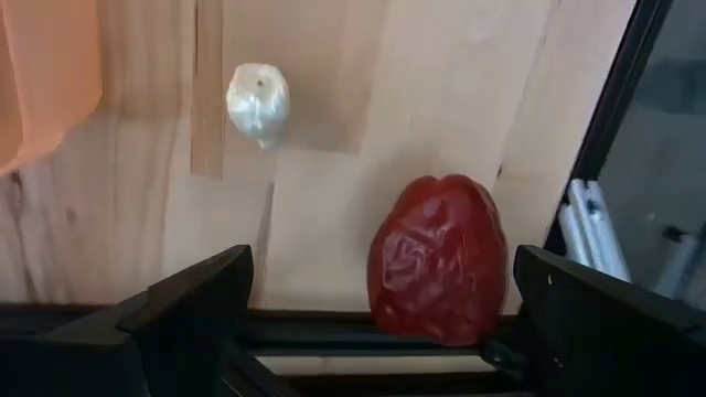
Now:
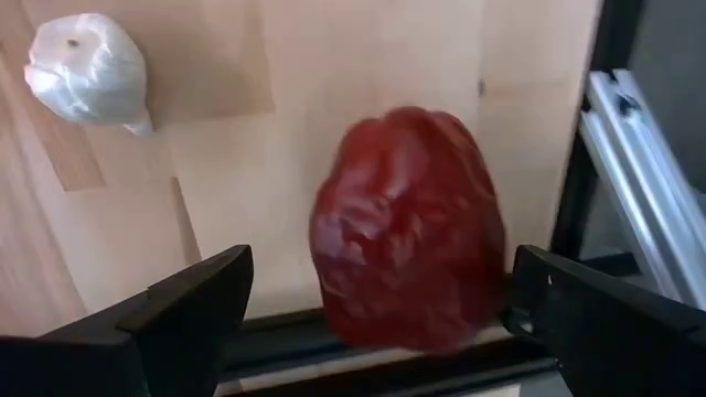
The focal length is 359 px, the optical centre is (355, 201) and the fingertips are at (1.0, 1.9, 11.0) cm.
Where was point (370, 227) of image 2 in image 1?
[426, 248]
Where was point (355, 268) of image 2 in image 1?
[410, 274]
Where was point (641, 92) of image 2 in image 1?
[604, 199]
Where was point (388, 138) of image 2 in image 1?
[447, 192]
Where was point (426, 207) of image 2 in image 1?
[467, 243]
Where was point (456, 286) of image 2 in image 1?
[478, 299]
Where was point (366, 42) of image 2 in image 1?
[433, 123]
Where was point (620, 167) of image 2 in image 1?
[582, 246]
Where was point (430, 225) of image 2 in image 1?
[468, 255]
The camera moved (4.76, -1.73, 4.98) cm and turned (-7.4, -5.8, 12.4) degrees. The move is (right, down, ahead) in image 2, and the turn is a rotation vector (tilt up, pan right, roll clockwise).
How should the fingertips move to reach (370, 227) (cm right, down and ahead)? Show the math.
Match in image 1: (426, 248)
Lens distortion: small
Corrected for the turn = (426, 248) rotated by (7.4, 5.8, -12.4) degrees = (468, 182)
Parallax in x = 468 - 370 = 98 px
Pixels from centre = 468 - 355 = 113 px
Depth = (focal length * move right - pixels from centre * move ahead) / parallax = (359 * 4.76 - 113 * 4.98) / 98 = (1708.84 - 562.74) / 98 = 1146.1 / 98 = 11.7 cm
Right of the camera = (x - centre x) * depth / focal length = (370 - 355) * 11.7 / 359 = 0.5 cm
Down from the camera = (y - centre y) * depth / focal length = (227 - 201) * 11.7 / 359 = 0.8 cm
From the fingertips = (right, down, depth) - fingertips = (0.5, 0.8, 11.7) - (1.0, 1.9, 11.0) = (-0.5, -1.1, 0.7) cm
Between the fingers? maybe
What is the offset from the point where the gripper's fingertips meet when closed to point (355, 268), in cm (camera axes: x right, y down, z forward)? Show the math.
Match in image 1: (410, 274)
Lens distortion: small
Corrected for the turn = (410, 274) rotated by (7.4, 5.8, -12.4) degrees = (456, 211)
Parallax in x = 456 - 355 = 101 px
Pixels from centre = 456 - 355 = 101 px
Depth = (focal length * move right - pixels from centre * move ahead) / parallax = (359 * 4.76 - 101 * 4.98) / 101 = (1708.84 - 502.98) / 101 = 1205.86 / 101 = 11.9 cm
Right of the camera = (x - centre x) * depth / focal length = (355 - 355) * 11.9 / 359 = 0.0 cm
Down from the camera = (y - centre y) * depth / focal length = (268 - 201) * 11.9 / 359 = 2.2 cm
From the fingertips = (right, down, depth) - fingertips = (0.0, 2.2, 11.9) - (1.0, 1.9, 11.0) = (-1.0, 0.3, 0.9) cm
Between the fingers? maybe
